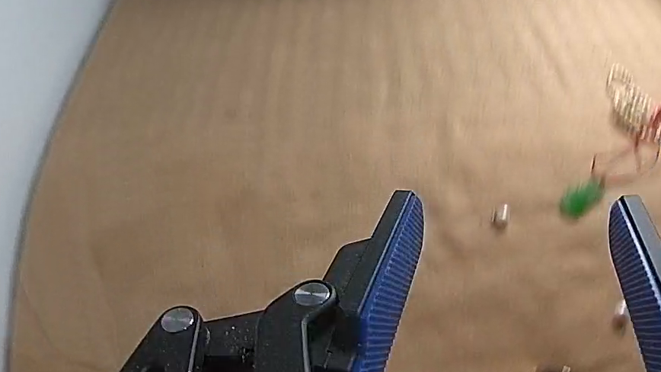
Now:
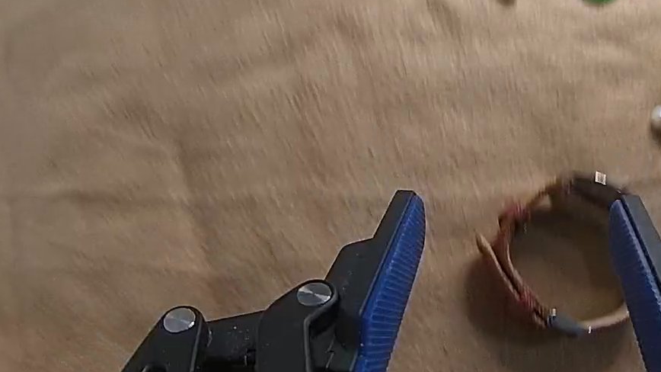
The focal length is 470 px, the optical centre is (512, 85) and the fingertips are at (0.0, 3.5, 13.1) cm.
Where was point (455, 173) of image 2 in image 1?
[465, 365]
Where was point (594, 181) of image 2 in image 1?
out of view
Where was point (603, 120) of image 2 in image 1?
[576, 317]
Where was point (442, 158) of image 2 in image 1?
[455, 355]
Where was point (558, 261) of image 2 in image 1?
out of view
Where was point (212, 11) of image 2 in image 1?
[273, 244]
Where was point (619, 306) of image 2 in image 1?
out of view
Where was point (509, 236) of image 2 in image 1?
out of view
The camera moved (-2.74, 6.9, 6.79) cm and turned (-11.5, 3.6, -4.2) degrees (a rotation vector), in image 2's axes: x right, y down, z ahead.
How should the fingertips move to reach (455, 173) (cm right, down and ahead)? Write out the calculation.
Match in image 1: (465, 365)
Lens distortion: too large to triangulate
Estimated depth: about 17.5 cm
Right of the camera = (x - centre x) * depth / focal length = (455 - 512) * 17.5 / 470 = -2.1 cm
Down from the camera = (y - centre y) * depth / focal length = (173 - 85) * 17.5 / 470 = 3.3 cm
Offset = (right, down, depth) - fingertips = (-2.1, 3.3, 17.5) - (0.0, 3.5, 13.1) = (-2.1, -0.2, 4.4) cm
Between the fingers? no
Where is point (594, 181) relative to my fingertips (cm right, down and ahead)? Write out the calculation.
Match in image 1: out of view, so can't triangulate
Estimated depth: about 16.4 cm
Right of the camera = (x - centre x) * depth / focal length = (594 - 512) * 16.4 / 470 = 2.9 cm
Down from the camera = (y - centre y) * depth / focal length = (181 - 85) * 16.4 / 470 = 3.3 cm
Offset = (right, down, depth) - fingertips = (2.9, 3.3, 16.4) - (0.0, 3.5, 13.1) = (2.9, -0.2, 3.3) cm
Between the fingers? no
